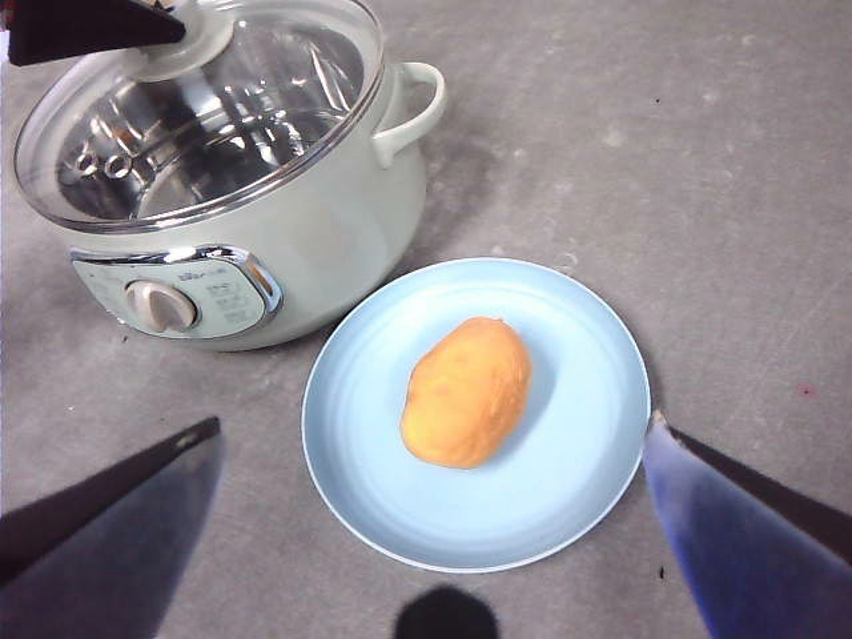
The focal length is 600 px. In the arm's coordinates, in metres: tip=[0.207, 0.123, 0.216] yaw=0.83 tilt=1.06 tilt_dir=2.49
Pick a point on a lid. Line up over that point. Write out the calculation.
Lid: at (152, 139)
Going straight down, the gripper lands at: (495, 635)
Offset right in the picture: about -0.237 m
Offset up in the picture: about 0.331 m
Picture right, in the arm's axes = (cos(yaw), sin(yaw)) = (cos(0.83), sin(0.83)) = (0.675, 0.738)
Picture up, in the arm's axes = (-sin(yaw), cos(yaw)) = (-0.738, 0.675)
Move = offset right * picture right + offset up * picture up = -0.237 * (0.675, 0.738) + 0.331 * (-0.738, 0.675) = (-0.404, 0.049) m
Target = tip + move = (0.207, 0.123) + (-0.404, 0.049) = (-0.197, 0.172) m
Distance to move = sqrt((-0.404)^2 + 0.049^2) = 0.407 m
Lined up to begin with (within 0.02 m)? 0.407 >= 0.02, so no
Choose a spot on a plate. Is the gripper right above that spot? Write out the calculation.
Plate: at (498, 515)
Going straight down, the gripper lands at: (495, 635)
Offset right in the picture: about 0.005 m
Offset up in the picture: about 0.057 m
Picture right, in the arm's axes = (cos(yaw), sin(yaw)) = (cos(0.83), sin(0.83)) = (0.675, 0.738)
Picture up, in the arm's axes = (-sin(yaw), cos(yaw)) = (-0.738, 0.675)
Move = offset right * picture right + offset up * picture up = 0.005 * (0.675, 0.738) + 0.057 * (-0.738, 0.675) = (-0.039, 0.042) m
Target = tip + move = (0.207, 0.123) + (-0.039, 0.042) = (0.168, 0.165) m
Distance to move = sqrt((-0.039)^2 + 0.042^2) = 0.057 m
Lined up (within 0.02 m)? 0.057 >= 0.02, so no
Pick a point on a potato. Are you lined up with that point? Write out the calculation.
Potato: at (469, 385)
Going straight down, the gripper lands at: (495, 635)
Offset right in the picture: about -0.004 m
Offset up in the picture: about 0.105 m
Picture right, in the arm's axes = (cos(yaw), sin(yaw)) = (cos(0.83), sin(0.83)) = (0.675, 0.738)
Picture up, in the arm's axes = (-sin(yaw), cos(yaw)) = (-0.738, 0.675)
Move = offset right * picture right + offset up * picture up = -0.004 * (0.675, 0.738) + 0.105 * (-0.738, 0.675) = (-0.080, 0.068) m
Target = tip + move = (0.207, 0.123) + (-0.080, 0.068) = (0.127, 0.191) m
Distance to move = sqrt((-0.080)^2 + 0.068^2) = 0.105 m
Lined up (within 0.02 m)? 0.105 >= 0.02, so no
